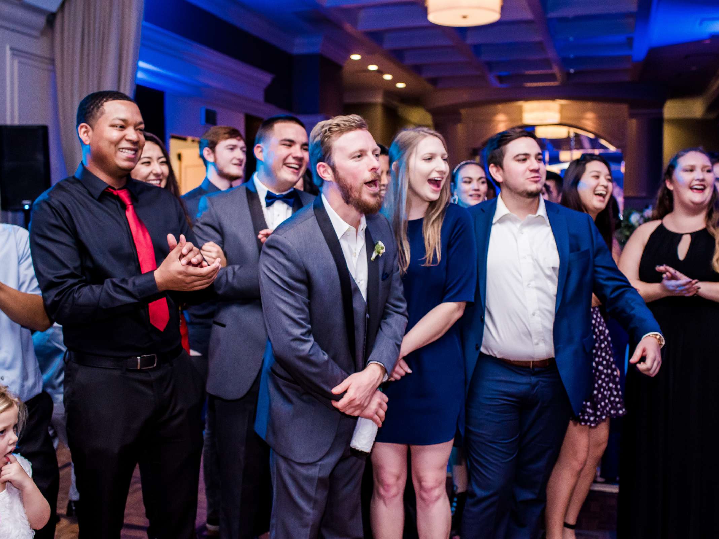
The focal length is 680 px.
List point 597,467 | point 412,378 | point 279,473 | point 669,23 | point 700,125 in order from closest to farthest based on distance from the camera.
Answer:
1. point 279,473
2. point 412,378
3. point 597,467
4. point 669,23
5. point 700,125

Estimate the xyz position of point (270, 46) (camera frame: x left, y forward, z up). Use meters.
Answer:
(1.07, 8.16, 2.68)

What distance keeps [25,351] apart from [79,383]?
0.34m

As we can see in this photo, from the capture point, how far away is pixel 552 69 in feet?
34.5

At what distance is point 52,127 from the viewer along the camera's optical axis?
16.5 ft

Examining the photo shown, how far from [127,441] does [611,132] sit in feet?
43.4

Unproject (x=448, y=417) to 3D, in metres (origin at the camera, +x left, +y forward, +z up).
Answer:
(-0.31, 2.39, -0.52)

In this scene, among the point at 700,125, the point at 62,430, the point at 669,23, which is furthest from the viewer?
the point at 700,125

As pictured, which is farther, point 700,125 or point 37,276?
point 700,125

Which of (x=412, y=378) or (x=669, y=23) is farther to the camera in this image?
(x=669, y=23)

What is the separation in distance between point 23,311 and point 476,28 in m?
7.37

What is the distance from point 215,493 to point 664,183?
8.08 ft

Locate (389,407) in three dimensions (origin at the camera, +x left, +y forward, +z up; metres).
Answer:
(-0.11, 2.41, -0.49)

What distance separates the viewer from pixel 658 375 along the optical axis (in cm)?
276

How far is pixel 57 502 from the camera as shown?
348 centimetres

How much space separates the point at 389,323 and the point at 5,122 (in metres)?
3.74

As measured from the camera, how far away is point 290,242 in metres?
1.96

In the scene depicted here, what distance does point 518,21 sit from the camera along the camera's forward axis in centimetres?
807

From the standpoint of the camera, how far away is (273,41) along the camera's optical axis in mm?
8127

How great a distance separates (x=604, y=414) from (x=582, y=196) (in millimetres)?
1110

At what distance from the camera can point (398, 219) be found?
2465 mm

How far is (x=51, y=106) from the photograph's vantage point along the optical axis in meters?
5.01

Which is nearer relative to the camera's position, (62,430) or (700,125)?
(62,430)
